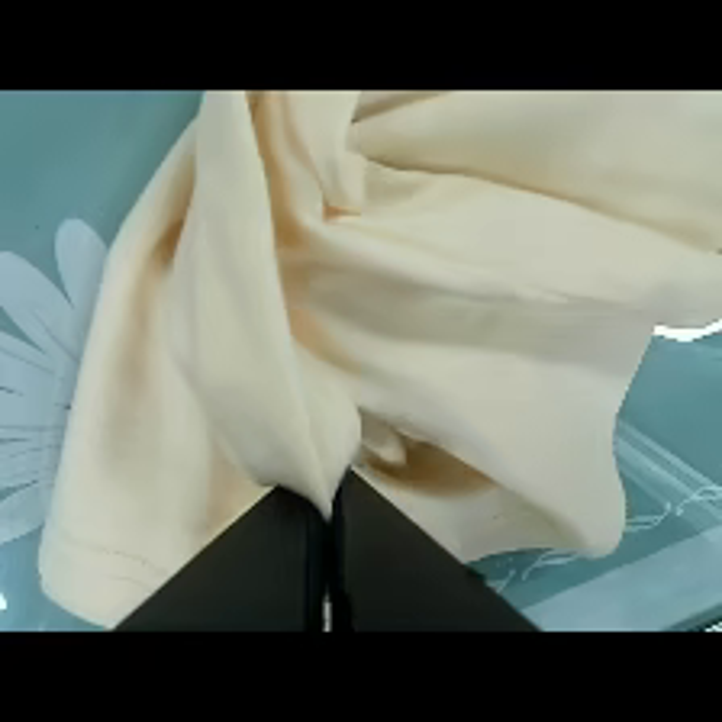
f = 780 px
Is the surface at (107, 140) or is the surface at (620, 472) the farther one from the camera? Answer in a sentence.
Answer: The surface at (620, 472) sits farther back.
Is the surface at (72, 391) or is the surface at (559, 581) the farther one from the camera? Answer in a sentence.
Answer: The surface at (559, 581) sits farther back.
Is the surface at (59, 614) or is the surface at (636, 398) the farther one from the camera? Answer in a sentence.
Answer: The surface at (636, 398) sits farther back.
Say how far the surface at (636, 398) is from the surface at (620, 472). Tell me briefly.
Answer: roughly 0.031m
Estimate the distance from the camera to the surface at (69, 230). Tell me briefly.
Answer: Estimated at 0.190m.
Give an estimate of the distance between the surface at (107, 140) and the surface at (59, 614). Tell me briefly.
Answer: About 0.141m.
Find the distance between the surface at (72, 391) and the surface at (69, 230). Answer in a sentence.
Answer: The distance is about 0.044m.
